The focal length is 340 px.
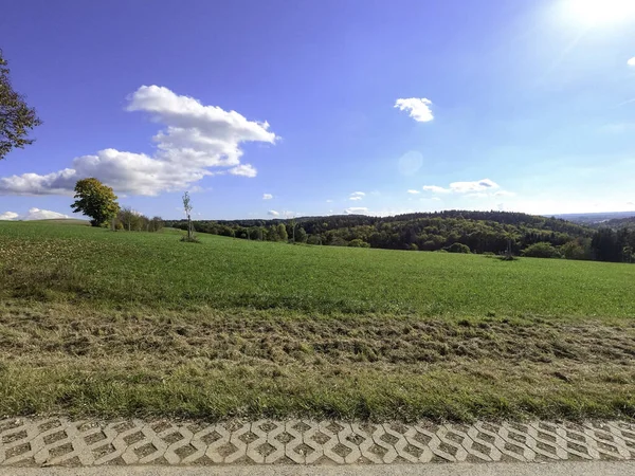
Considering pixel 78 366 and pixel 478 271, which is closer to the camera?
pixel 78 366

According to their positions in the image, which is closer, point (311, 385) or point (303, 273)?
point (311, 385)

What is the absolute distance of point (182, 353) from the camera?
239 inches

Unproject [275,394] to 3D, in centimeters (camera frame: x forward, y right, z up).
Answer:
(399, -48, -181)

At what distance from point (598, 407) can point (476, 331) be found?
4.04m

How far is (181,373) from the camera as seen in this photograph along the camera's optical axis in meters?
4.64

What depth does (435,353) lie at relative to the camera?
6.57m

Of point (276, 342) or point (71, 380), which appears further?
point (276, 342)

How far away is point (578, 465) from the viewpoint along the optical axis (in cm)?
302

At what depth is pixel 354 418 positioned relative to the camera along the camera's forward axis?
3600 millimetres

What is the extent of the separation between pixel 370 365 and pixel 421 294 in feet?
24.1

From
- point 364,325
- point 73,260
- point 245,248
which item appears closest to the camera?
point 364,325

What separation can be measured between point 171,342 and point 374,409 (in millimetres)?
4406

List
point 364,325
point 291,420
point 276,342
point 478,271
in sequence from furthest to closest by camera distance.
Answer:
1. point 478,271
2. point 364,325
3. point 276,342
4. point 291,420

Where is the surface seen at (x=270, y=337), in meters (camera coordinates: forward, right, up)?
(7.09, -0.97, -2.05)

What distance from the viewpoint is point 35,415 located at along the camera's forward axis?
345cm

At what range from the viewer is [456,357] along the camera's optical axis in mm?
6434

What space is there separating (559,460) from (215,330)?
6185 mm

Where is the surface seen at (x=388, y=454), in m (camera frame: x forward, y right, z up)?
(3.07, 0.64, -1.93)

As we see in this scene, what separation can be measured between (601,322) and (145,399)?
1120 centimetres

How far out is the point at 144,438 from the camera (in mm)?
3174

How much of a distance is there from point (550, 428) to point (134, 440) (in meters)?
4.09

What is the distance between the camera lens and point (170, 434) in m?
3.25
